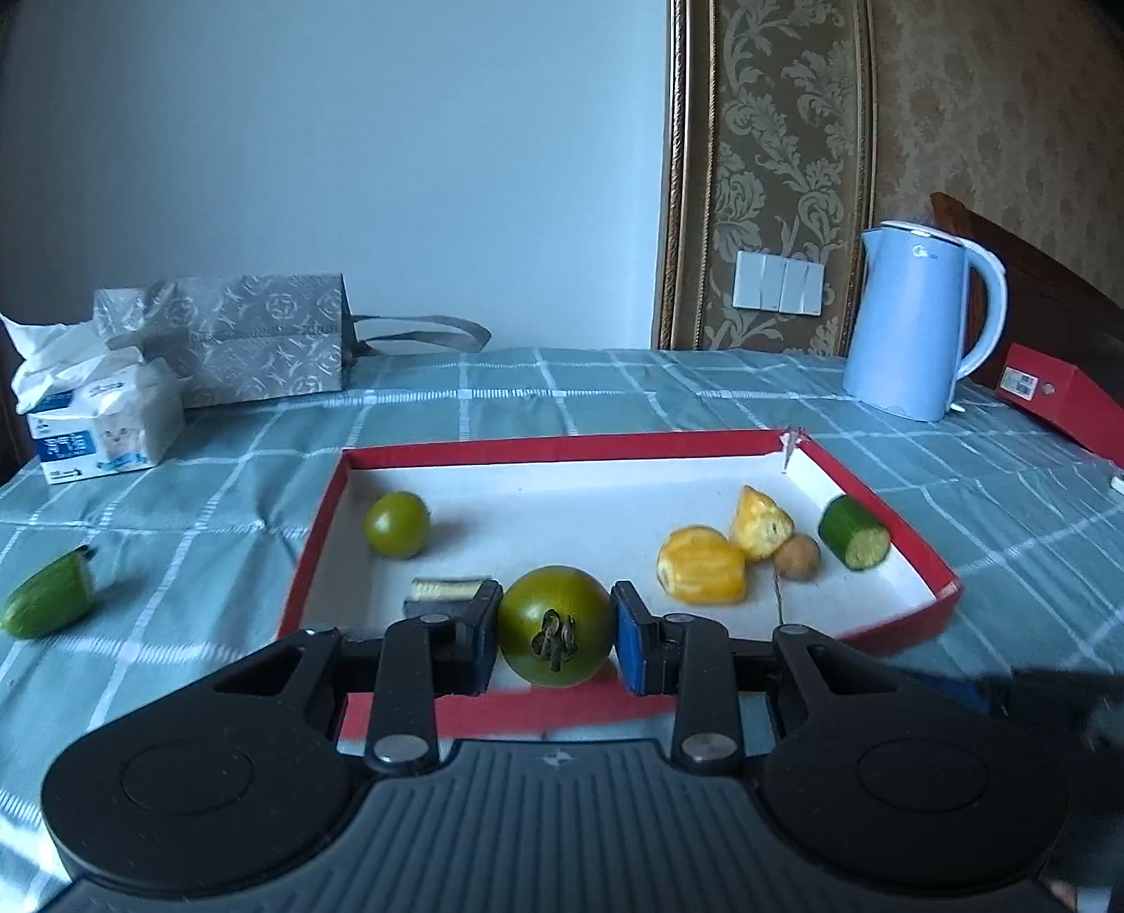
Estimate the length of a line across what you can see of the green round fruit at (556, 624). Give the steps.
Actual size ≈ 3.2 cm
Edges: (556, 565), (556, 686)
Size in pixels = 686 - 565 = 121 px
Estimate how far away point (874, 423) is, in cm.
50.0
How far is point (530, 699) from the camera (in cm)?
16.1
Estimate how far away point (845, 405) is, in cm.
54.5
